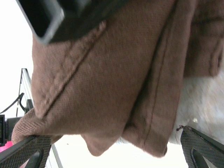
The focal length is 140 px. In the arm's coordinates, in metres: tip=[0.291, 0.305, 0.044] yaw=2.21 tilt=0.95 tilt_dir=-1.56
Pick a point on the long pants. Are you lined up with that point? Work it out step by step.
Long pants: at (115, 80)
Where the gripper would land if it went straight down: (116, 134)
Error right in the picture ≈ 0.013 m
Error up in the picture ≈ 0.036 m
Picture right, in the arm's axes = (cos(yaw), sin(yaw)) = (cos(2.21), sin(2.21)) = (-0.597, 0.803)
Picture up, in the arm's axes = (-sin(yaw), cos(yaw)) = (-0.803, -0.597)
Move = error right × picture right + error up × picture up = 0.013 × (-0.597, 0.803) + 0.036 × (-0.803, -0.597) = (-0.037, -0.011) m
New position = tip + move = (0.291, 0.305) + (-0.037, -0.011) = (0.254, 0.294) m
Length of the move = √((-0.037)² + (-0.011)²) = 0.039 m
Lined up (within 0.02 m)? 0.039 ≥ 0.02, so no
